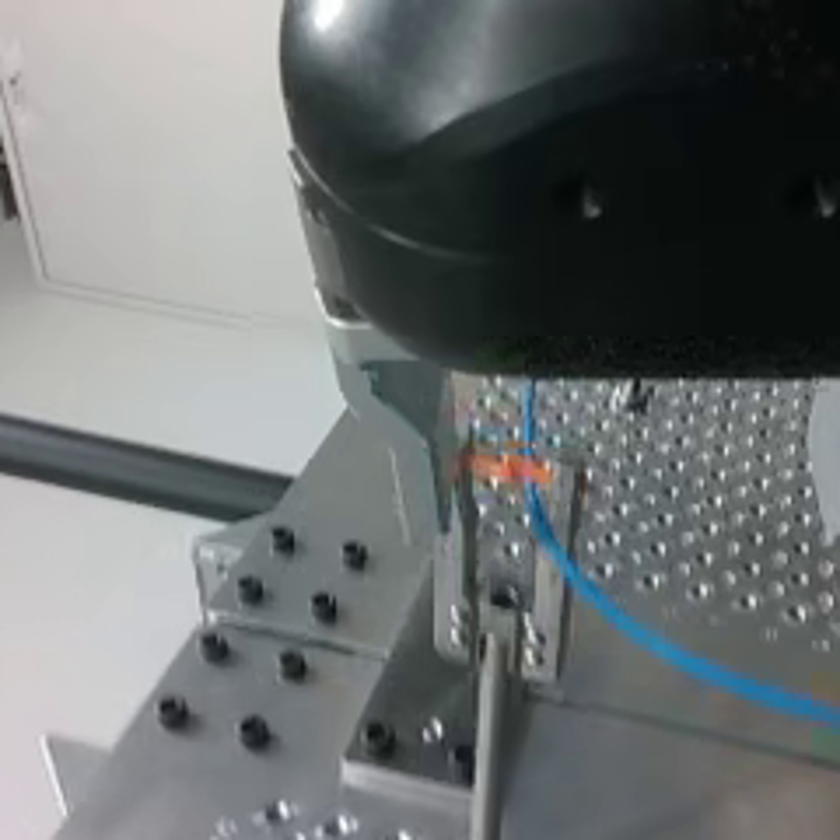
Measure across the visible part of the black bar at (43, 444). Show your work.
Physical size ≈ 2.9 cm
Edges: (35, 481), (48, 423)
Size in the image = sqrt((48 - 35)^2 + (481 - 423)^2) = 59 px
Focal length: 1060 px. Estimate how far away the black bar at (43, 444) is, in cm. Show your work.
Depth = focal length * physical size / size in the image = 1060 * 2.9 / 59 = 52.1 cm
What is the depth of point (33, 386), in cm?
169.5
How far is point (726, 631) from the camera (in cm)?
41.9
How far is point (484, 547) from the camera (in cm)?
44.5
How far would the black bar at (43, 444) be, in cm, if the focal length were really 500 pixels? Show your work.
Depth = focal length * physical size / size in the image = 500 * 2.9 / 59 = 24.6 cm
